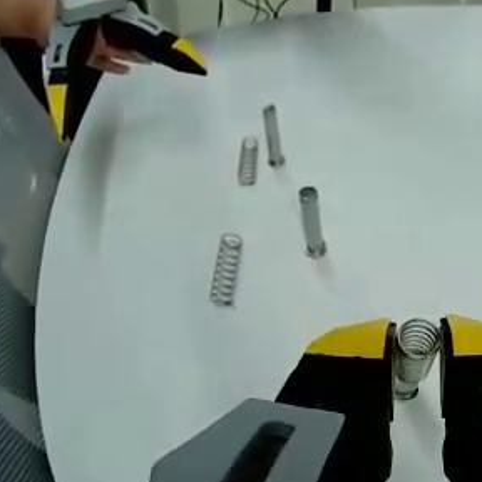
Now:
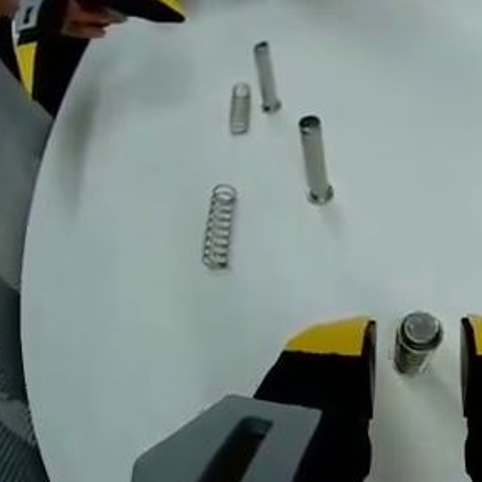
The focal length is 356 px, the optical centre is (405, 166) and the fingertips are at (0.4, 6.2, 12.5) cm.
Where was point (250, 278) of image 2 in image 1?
[251, 316]
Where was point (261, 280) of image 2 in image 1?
[262, 318]
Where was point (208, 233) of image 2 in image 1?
[216, 275]
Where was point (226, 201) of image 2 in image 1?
[233, 248]
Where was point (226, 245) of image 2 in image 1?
[232, 286]
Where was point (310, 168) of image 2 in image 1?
[307, 227]
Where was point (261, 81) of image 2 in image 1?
[269, 139]
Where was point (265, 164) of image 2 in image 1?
[269, 215]
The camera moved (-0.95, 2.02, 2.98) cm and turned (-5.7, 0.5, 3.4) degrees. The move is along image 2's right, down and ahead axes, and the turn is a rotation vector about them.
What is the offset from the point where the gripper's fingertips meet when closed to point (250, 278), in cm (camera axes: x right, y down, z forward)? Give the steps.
In image 1: (251, 316)
Lens distortion: too large to triangulate
Depth ≈ 17.2 cm
Right of the camera ≈ -8.4 cm
Down from the camera ≈ 6.1 cm
Offset = (right, down, depth) - fingertips = (-8.4, 6.1, 17.2) - (0.4, 6.2, 12.5) = (-8.8, -0.1, 4.7) cm
Between the fingers? no
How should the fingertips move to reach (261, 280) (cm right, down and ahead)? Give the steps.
In image 1: (262, 318)
Lens distortion: too large to triangulate
Depth ≈ 17.2 cm
Right of the camera ≈ -7.7 cm
Down from the camera ≈ 6.1 cm
Offset = (right, down, depth) - fingertips = (-7.7, 6.1, 17.2) - (0.4, 6.2, 12.5) = (-8.1, -0.1, 4.7) cm
Between the fingers? no
